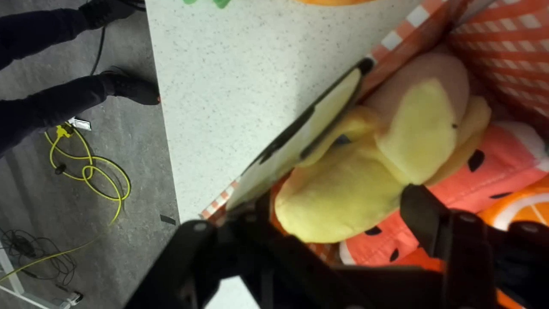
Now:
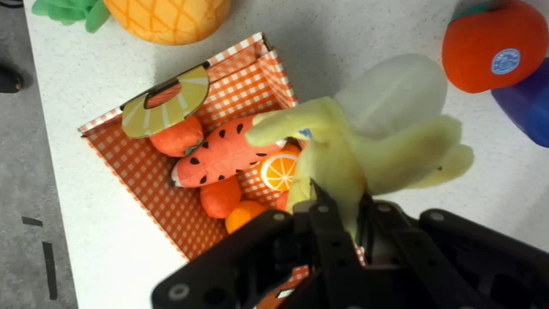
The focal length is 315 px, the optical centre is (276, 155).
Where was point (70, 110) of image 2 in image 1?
[192, 122]
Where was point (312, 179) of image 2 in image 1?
moved
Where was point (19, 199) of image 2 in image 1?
[159, 200]
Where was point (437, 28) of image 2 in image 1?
out of view
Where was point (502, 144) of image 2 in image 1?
out of view
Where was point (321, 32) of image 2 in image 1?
out of view
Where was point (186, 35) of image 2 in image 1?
out of view
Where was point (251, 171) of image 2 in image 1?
hidden
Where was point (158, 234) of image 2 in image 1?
hidden
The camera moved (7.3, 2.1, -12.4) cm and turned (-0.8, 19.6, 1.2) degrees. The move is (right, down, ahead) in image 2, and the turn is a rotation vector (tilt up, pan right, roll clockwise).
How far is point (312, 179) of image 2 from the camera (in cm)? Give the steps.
In image 1: it moved, so can't triangulate
Depth by eye ≈ 17.3 cm
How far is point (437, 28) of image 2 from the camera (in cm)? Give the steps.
In image 1: out of view, so can't triangulate
Depth by eye ≈ 31.1 cm
